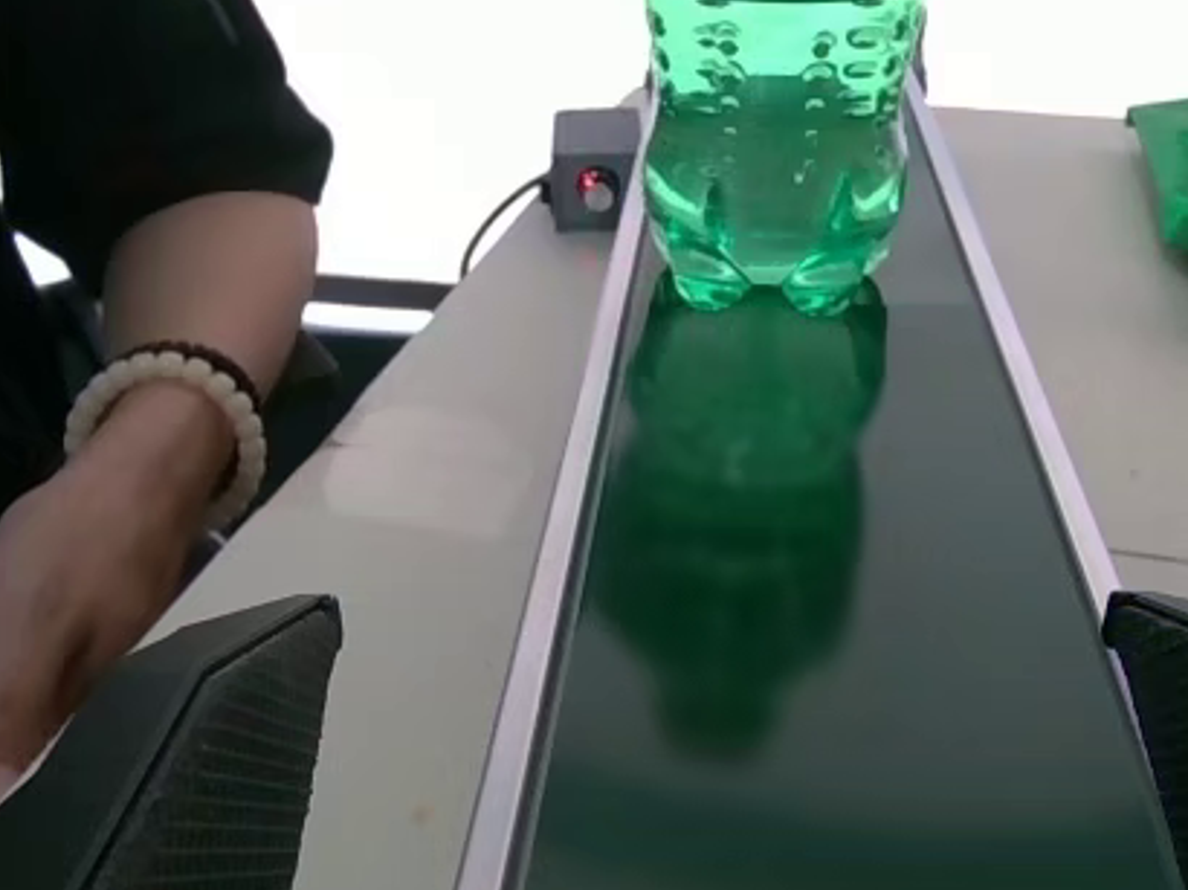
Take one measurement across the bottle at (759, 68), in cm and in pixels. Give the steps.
True span ≈ 5.3 cm
Opposite edges: (656, 68), (908, 68)
Span in pixels = 908 − 656 = 252 px
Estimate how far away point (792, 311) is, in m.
0.278
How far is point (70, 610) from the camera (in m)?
0.372
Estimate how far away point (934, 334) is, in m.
0.266
